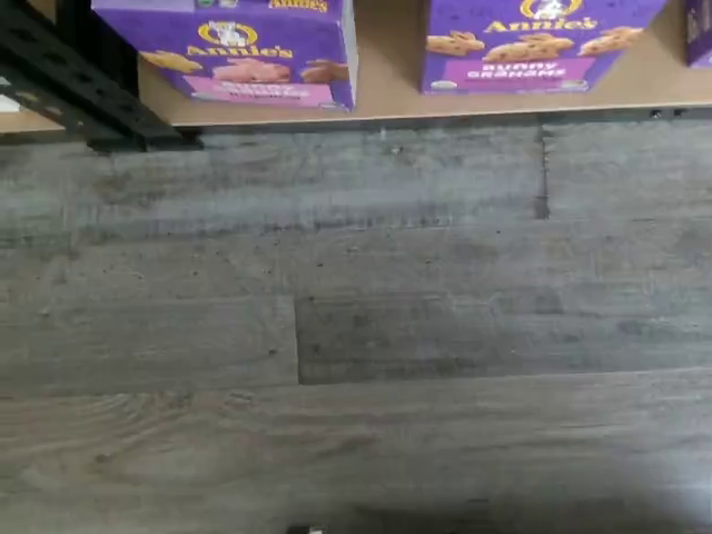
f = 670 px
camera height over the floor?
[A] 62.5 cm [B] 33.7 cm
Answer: [A]
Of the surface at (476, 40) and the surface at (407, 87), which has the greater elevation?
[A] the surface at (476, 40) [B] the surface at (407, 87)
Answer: [A]
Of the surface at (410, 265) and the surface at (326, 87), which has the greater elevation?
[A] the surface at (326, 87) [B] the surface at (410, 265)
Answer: [A]
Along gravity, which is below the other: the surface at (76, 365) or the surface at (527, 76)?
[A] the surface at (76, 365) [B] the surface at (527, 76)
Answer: [A]
